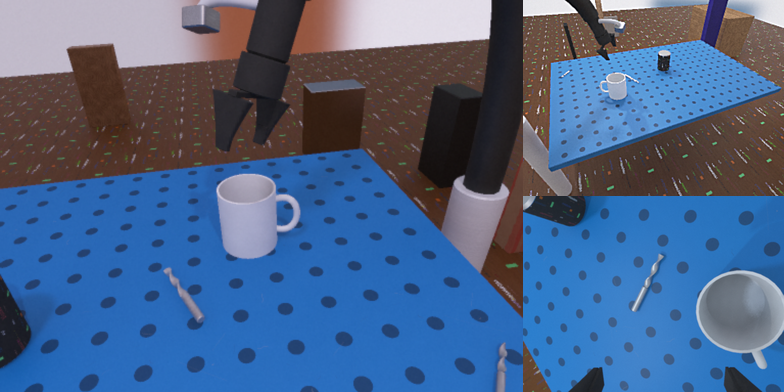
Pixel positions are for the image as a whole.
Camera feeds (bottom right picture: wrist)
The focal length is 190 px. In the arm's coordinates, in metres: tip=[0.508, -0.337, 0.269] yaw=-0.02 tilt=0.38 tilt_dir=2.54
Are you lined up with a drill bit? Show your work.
Drill bit: pixel (646, 284)
Where the gripper would land: (698, 317)
Offset right in the image ≈ -0.089 m
Offset up in the image ≈ 0.056 m
Image right, in the arm's axes = (cos(yaw), sin(yaw)) = (cos(-0.02), sin(-0.02)) = (1.000, -0.020)
Image up, in the arm's axes = (-sin(yaw), cos(yaw)) = (0.020, 1.000)
Move = offset right × image right + offset up × image up = -0.089 × (1.000, -0.020) + 0.056 × (0.020, 1.000) = (-0.088, 0.058) m
New position = tip + move = (0.508, -0.337) + (-0.088, 0.058) = (0.420, -0.279) m
Distance to move = √((-0.088)² + 0.058²) = 0.105 m
Lined up (within 0.02 m)? 0.105 ≥ 0.02, so no
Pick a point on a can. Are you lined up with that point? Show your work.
Can: pixel (556, 208)
Where the gripper would land: (698, 317)
Offset right in the image ≈ -0.226 m
Offset up in the image ≈ 0.190 m
Image right, in the arm's axes = (cos(yaw), sin(yaw)) = (cos(-0.02), sin(-0.02)) = (1.000, -0.020)
Image up, in the arm's axes = (-sin(yaw), cos(yaw)) = (0.020, 1.000)
Move = offset right × image right + offset up × image up = -0.226 × (1.000, -0.020) + 0.190 × (0.020, 1.000) = (-0.222, 0.195) m
New position = tip + move = (0.508, -0.337) + (-0.222, 0.195) = (0.286, -0.142) m
Distance to move = √((-0.222)² + 0.195²) = 0.295 m
Lined up (within 0.02 m)? 0.295 ≥ 0.02, so no
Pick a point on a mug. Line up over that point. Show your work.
Mug: pixel (741, 312)
Where the gripper would land: (698, 317)
Offset right in the image ≈ 0.065 m
Offset up in the image ≈ 0.011 m
Image right, in the arm's axes = (cos(yaw), sin(yaw)) = (cos(-0.02), sin(-0.02)) = (1.000, -0.020)
Image up, in the arm's axes = (-sin(yaw), cos(yaw)) = (0.020, 1.000)
Move = offset right × image right + offset up × image up = 0.065 × (1.000, -0.020) + 0.011 × (0.020, 1.000) = (0.065, 0.010) m
New position = tip + move = (0.508, -0.337) + (0.065, 0.010) = (0.573, -0.327) m
Distance to move = √(0.065² + 0.010²) = 0.066 m
Lined up before the move (within 0.02 m)? 0.066 ≥ 0.02, so no
